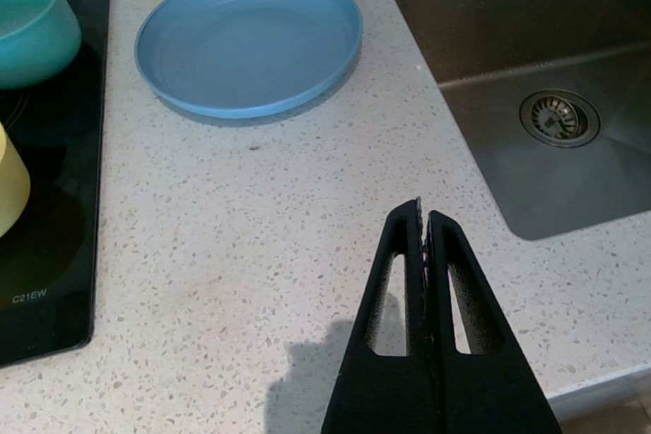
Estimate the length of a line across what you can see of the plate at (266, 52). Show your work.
Real size ~ 19.3 cm
Edge pixels: (135, 52), (360, 52)
Size in pixels = 360 - 135 = 225 px
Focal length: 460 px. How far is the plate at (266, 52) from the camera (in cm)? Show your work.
Distance = focal length * real size / size in pixels = 460 * 19.3 / 225 = 39.5 cm
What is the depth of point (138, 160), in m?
0.366
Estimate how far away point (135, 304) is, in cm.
30.5
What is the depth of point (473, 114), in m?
0.699
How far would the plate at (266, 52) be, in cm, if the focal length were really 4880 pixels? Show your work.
Distance = focal length * real size / size in pixels = 4880 * 19.3 / 225 = 418.6 cm
